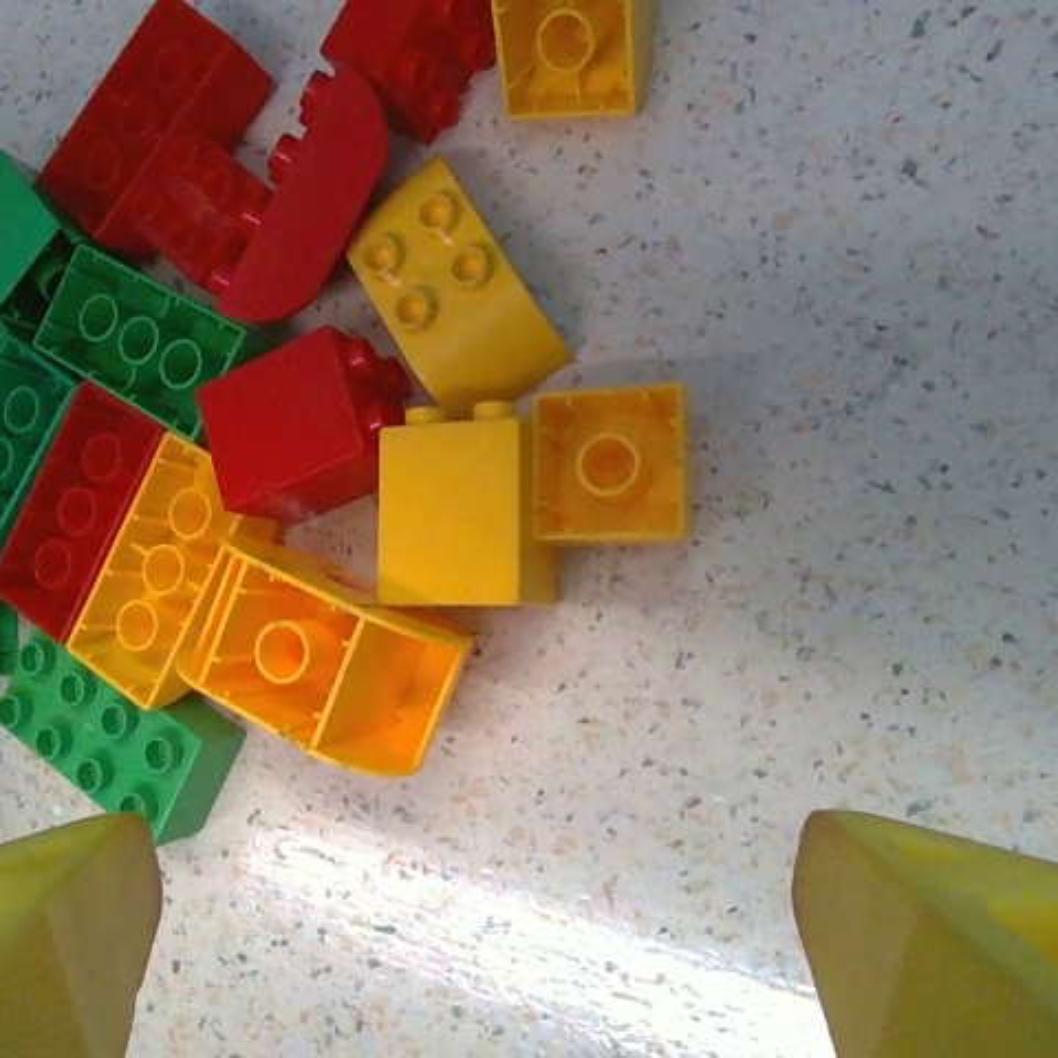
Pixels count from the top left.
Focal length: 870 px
**Question:** Length of the yellow lego at [455, 307] (longest side)? A rough figure will do. Tell me briefly.
**Answer:** close to 6 centimeters

**Question:** How wide is the yellow lego at [455, 307], for grasping purposes? A rough figure will do. Tell me briefly.
**Answer:** It's about 3 centimeters across.

**Question:** Looking at this photo, is the green lego at [117, 325] or the yellow lego at [455, 307] farther from where the picture was taken? Tell me briefly.
**Answer:** the green lego

